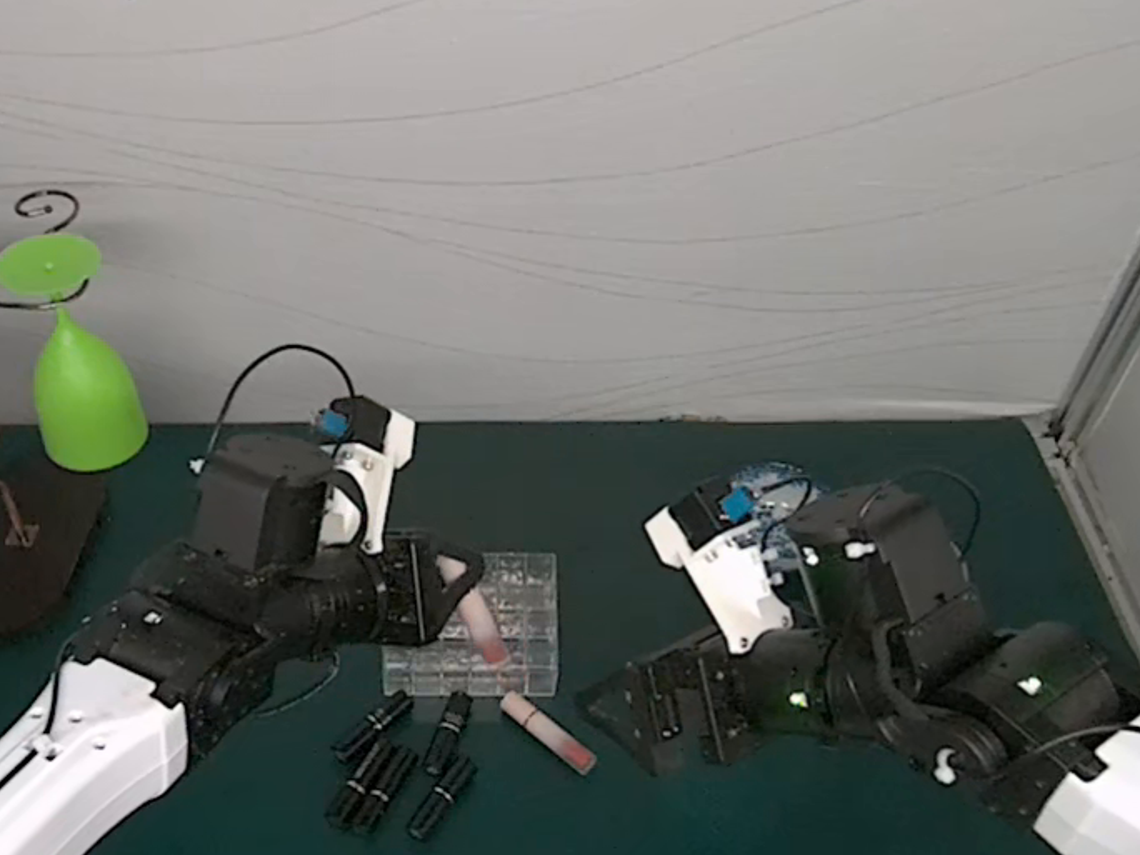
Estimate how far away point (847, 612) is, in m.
0.58
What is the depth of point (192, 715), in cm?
56.7
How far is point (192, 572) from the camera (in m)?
0.63
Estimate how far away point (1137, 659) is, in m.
1.08
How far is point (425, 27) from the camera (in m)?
0.95
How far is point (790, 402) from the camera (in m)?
1.27
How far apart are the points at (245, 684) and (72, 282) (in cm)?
39.8
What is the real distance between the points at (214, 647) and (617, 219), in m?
0.68
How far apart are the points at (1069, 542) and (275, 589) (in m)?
0.85
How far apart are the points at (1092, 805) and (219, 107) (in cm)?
82.2
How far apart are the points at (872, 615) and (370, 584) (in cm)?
27.6
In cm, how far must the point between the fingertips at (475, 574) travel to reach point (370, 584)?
11.4
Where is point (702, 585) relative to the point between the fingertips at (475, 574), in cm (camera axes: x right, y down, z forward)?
12.2, 0.2, -12.9
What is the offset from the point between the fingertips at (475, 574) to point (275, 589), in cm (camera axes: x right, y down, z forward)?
-11.1, 0.4, -14.0
